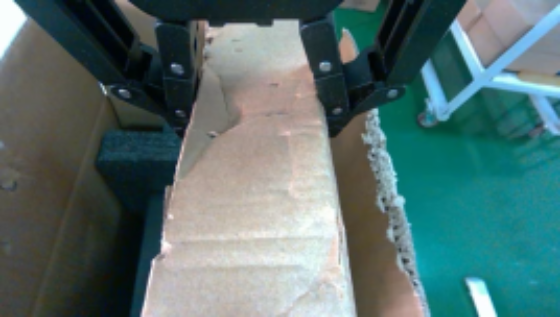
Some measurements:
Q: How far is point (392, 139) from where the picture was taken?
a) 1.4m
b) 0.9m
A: a)
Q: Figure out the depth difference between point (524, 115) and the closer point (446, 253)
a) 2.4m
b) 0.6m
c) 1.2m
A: b)
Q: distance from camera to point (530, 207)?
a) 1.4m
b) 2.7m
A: a)
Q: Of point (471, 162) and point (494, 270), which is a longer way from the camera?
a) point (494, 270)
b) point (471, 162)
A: b)
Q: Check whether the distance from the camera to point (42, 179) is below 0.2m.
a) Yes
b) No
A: b)
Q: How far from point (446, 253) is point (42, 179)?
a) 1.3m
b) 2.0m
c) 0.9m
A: a)
